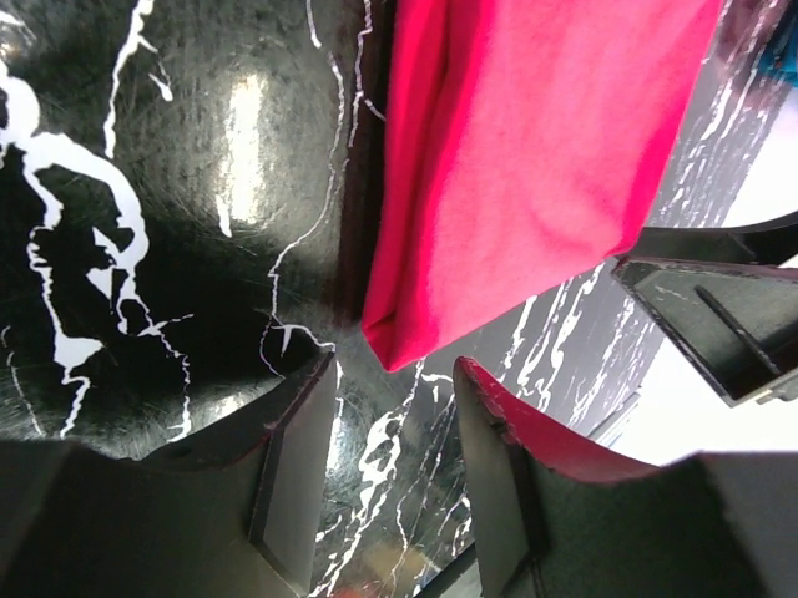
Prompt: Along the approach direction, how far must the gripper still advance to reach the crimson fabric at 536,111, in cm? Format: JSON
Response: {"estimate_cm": 5.8}

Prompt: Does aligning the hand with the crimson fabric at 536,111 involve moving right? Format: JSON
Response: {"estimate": true}

